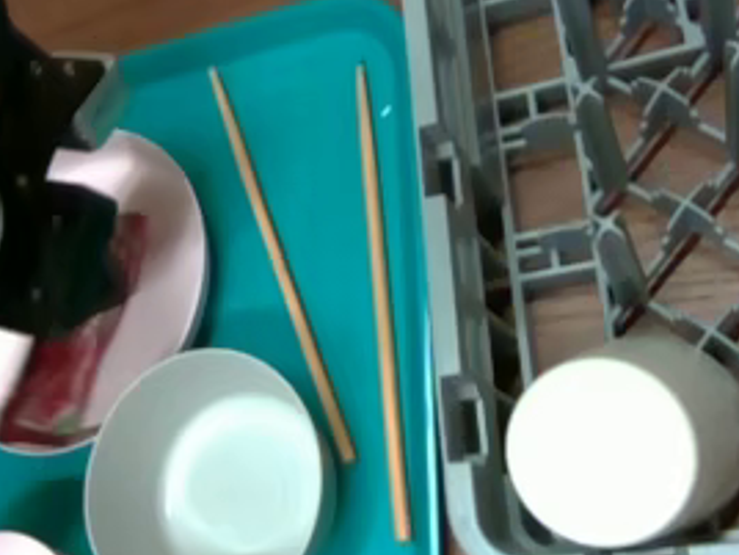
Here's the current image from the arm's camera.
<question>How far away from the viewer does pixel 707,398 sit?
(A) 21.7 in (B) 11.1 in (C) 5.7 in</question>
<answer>(B) 11.1 in</answer>
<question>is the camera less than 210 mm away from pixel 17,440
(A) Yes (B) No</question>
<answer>(B) No</answer>
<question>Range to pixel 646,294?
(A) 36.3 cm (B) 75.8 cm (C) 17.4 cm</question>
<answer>(A) 36.3 cm</answer>
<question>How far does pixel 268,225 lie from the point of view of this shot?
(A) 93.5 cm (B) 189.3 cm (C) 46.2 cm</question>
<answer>(C) 46.2 cm</answer>
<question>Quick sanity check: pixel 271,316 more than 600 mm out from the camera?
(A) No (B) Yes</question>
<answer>(A) No</answer>
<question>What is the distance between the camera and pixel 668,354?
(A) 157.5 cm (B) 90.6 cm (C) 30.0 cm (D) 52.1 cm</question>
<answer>(C) 30.0 cm</answer>
